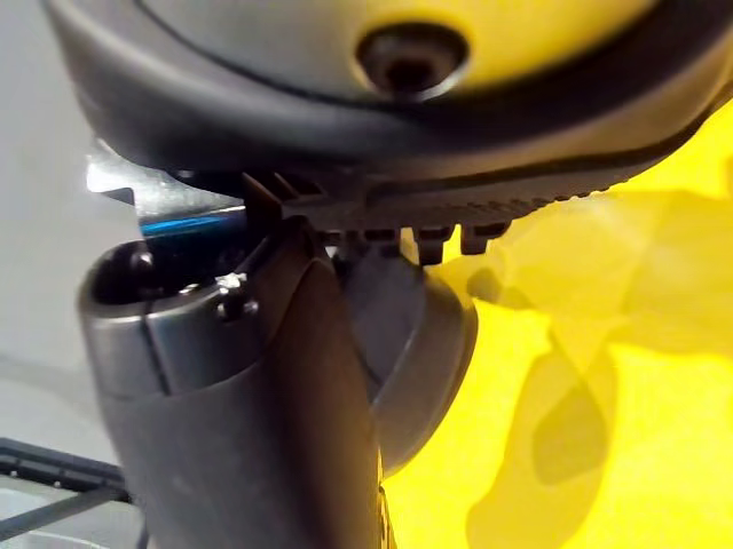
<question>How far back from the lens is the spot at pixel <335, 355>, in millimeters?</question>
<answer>Depth: 72 mm.</answer>
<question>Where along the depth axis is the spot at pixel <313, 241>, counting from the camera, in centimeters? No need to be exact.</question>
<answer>It's roughly 7 cm from the lens.</answer>
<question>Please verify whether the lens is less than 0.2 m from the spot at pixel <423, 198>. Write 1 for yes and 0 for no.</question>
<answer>1</answer>
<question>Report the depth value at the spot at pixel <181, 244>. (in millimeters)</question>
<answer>I'd estimate 59 mm.</answer>
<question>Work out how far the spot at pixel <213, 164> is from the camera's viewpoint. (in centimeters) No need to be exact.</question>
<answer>5 cm.</answer>
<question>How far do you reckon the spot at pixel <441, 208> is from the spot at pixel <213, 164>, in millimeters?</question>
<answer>approx 44 mm</answer>
